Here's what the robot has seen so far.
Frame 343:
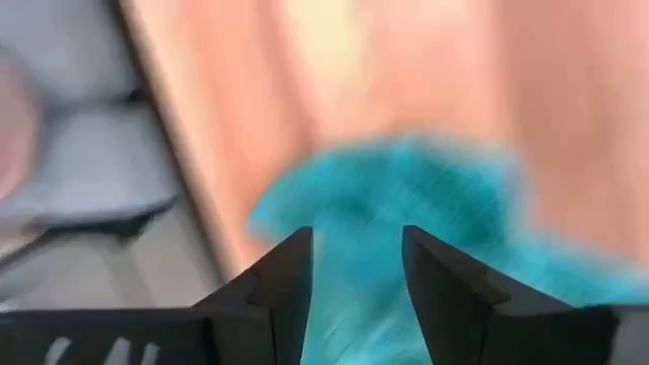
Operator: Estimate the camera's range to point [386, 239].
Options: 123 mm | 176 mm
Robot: 176 mm
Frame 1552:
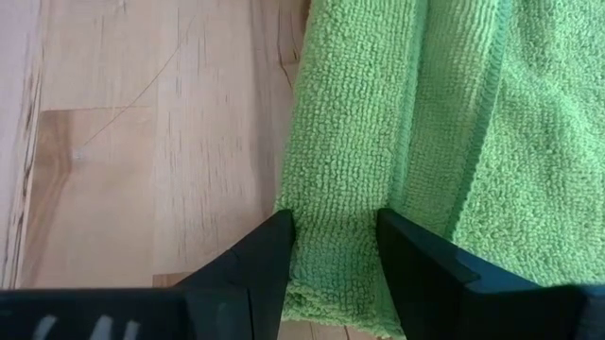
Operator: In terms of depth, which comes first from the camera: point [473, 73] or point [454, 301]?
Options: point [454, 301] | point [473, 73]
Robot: point [454, 301]
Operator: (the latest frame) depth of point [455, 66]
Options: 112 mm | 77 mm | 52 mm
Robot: 112 mm
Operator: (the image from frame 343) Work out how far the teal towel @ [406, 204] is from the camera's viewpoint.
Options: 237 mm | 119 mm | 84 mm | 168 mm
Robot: 168 mm
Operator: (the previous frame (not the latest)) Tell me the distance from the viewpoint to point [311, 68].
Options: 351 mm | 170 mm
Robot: 170 mm
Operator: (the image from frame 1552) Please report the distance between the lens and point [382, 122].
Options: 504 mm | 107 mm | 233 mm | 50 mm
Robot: 107 mm
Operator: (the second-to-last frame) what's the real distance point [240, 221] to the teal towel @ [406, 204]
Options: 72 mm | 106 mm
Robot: 106 mm
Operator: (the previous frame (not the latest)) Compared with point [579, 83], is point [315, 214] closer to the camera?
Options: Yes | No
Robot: No
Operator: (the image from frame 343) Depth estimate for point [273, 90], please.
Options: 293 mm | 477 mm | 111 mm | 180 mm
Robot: 180 mm
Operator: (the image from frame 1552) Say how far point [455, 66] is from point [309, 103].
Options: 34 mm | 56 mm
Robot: 56 mm
